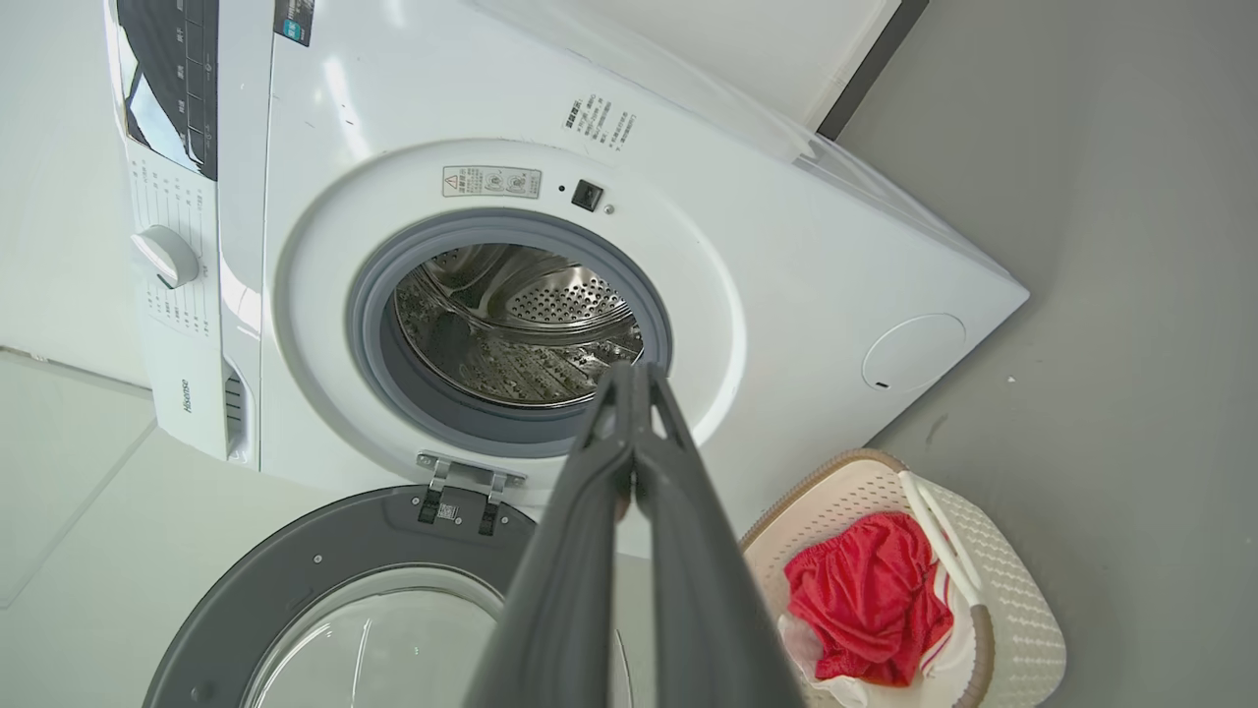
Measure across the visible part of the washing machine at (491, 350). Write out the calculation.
Real span ≈ 90.6 cm
Edge pixels: (145, 353), (971, 348)
Span in the image = sqrt((971 - 145)^2 + (353 - 348)^2) = 826 px
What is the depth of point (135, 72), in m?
0.344
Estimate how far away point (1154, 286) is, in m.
0.426
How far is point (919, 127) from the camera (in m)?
0.767
